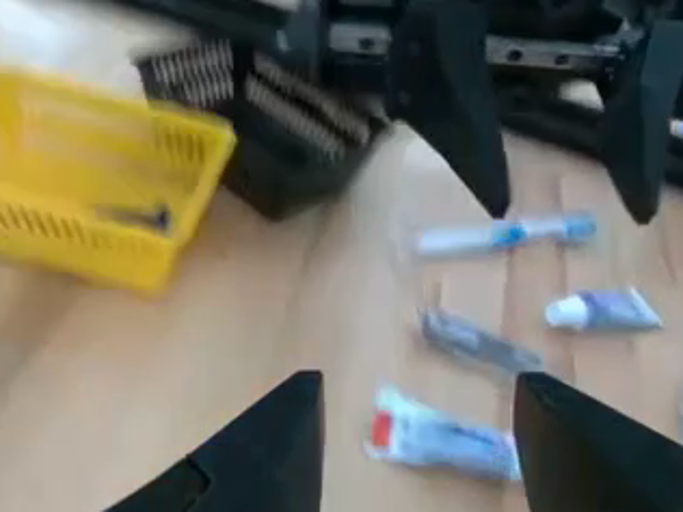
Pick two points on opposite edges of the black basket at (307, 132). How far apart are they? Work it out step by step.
Real span ≈ 16.1 cm
Edge pixels: (138, 67), (350, 180)
Apparent span = √((350 - 138)² + (180 - 67)²) = 240 px
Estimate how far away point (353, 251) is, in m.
0.468
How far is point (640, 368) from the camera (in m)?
0.458
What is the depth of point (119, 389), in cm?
35.0
